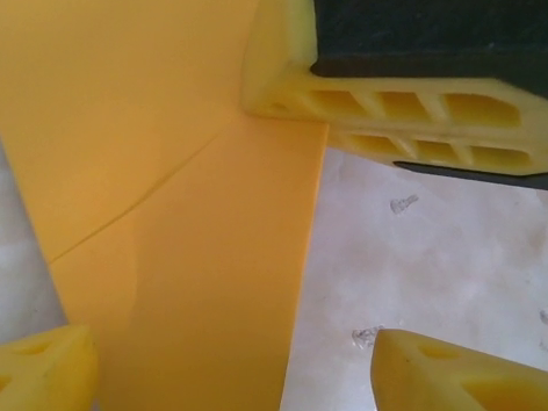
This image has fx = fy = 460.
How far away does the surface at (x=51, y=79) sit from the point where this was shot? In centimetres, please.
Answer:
about 13.6 cm
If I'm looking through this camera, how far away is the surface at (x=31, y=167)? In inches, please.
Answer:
about 5.0 in
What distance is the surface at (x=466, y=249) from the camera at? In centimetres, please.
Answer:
about 18.5 cm
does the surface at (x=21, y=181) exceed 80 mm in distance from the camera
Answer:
yes
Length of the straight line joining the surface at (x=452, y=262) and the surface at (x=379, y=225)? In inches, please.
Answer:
about 1.3 in
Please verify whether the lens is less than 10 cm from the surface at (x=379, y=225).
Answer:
no
